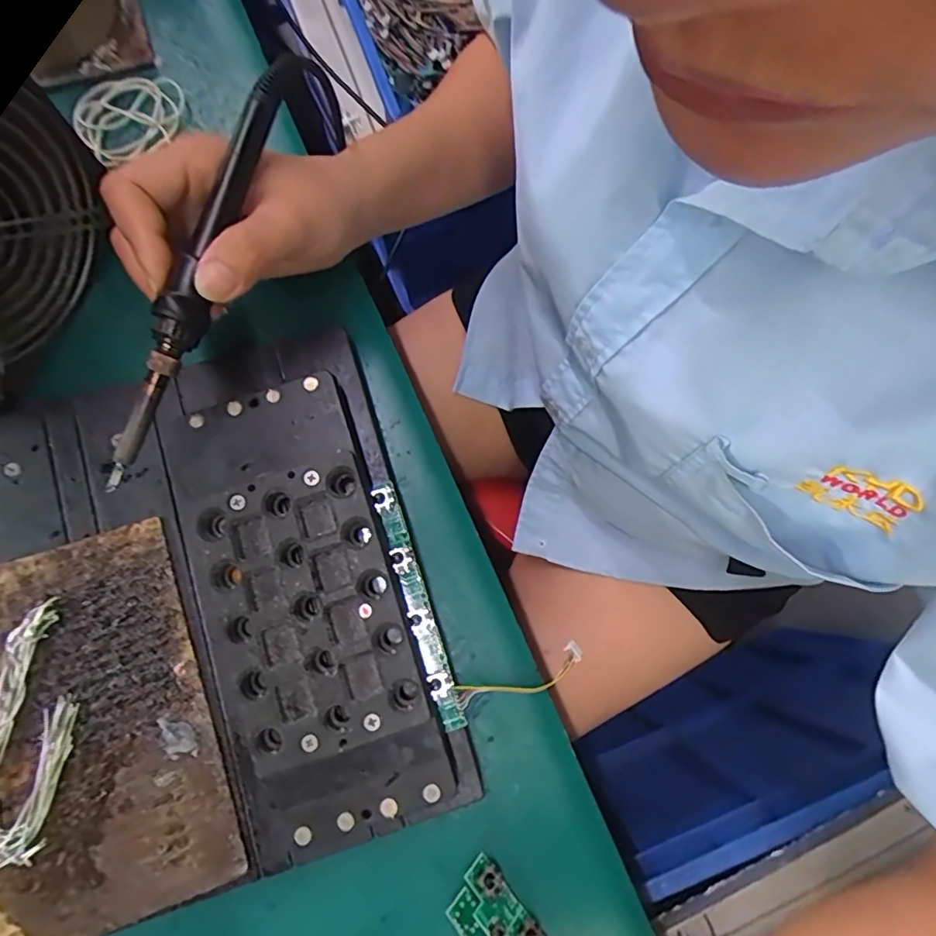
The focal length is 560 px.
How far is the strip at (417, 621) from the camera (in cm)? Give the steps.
Opposite edges: (379, 485), (455, 730)
True size parallel to the image plane ≈ 12.3 cm
Size in the image = sqrt((455 - 379)^2 + (730 - 485)^2) = 257 px
Distance from the camera = focal length * true size / size in the image = 560 * 12.3 / 257 = 26.8 cm
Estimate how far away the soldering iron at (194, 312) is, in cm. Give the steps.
Opposite edges: (319, 70), (106, 487)
True size parallel to the image plane ≈ 19.8 cm
Size in the image = sqrt((319 - 106)^2 + (487 - 70)^2) = 468 px
Distance from the camera = focal length * true size / size in the image = 560 * 19.8 / 468 = 23.7 cm
